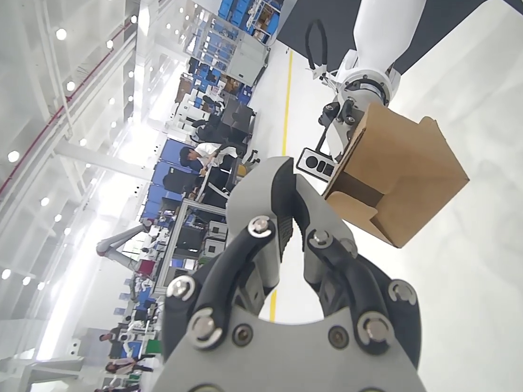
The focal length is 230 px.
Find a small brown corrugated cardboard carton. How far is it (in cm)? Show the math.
Position in the image: (397, 174)
Opposite edges: (347, 147), (448, 201)
Size in pixels = sqrt((448 - 347)^2 + (201 - 147)^2) = 115 px
True size: about 8.2 cm
Depth = focal length * true size / size in pixels = 230 * 8.2 / 115 = 16.4 cm
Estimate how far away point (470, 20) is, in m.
0.429
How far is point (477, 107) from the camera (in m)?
0.375
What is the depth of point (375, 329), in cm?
5.8
